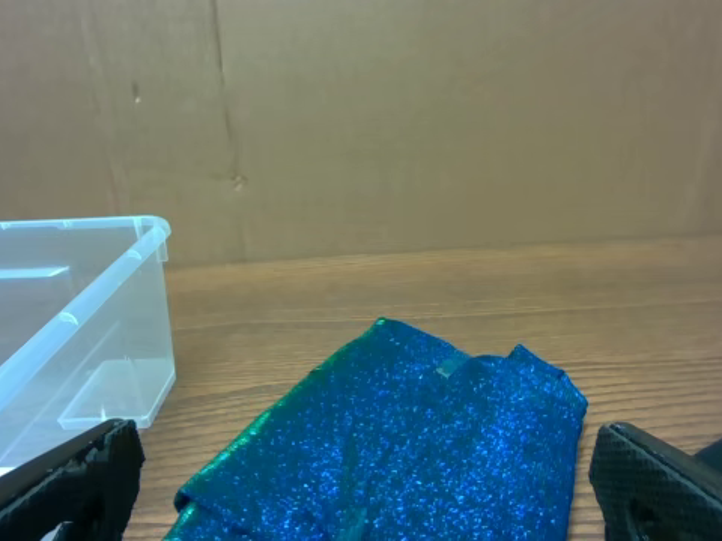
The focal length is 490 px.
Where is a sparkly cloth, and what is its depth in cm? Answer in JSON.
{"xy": [415, 445], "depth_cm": 28.9}
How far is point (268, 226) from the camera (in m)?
0.627
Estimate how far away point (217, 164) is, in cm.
59.2
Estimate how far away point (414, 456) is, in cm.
28.2
